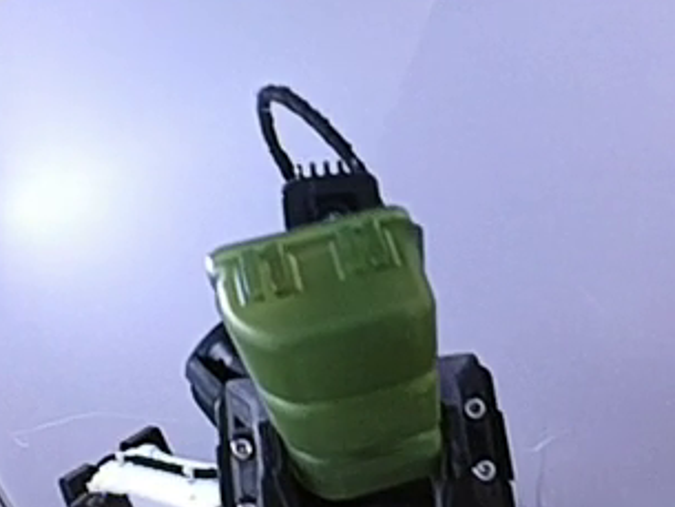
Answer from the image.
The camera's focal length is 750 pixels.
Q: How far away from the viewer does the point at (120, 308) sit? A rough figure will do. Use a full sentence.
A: Along the camera's viewing axis, the point at (120, 308) is 30 inches out.
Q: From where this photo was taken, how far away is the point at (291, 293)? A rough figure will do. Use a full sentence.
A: Measured from the camera, the point at (291, 293) is 5 inches away.
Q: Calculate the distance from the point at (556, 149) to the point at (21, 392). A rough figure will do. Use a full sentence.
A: The Euclidean distance from the point at (556, 149) to the point at (21, 392) measures 24 inches.
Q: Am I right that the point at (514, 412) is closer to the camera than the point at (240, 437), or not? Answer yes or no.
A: no
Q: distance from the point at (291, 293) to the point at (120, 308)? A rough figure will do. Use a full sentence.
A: As the crow flies, the point at (291, 293) to the point at (120, 308) is 26 inches.
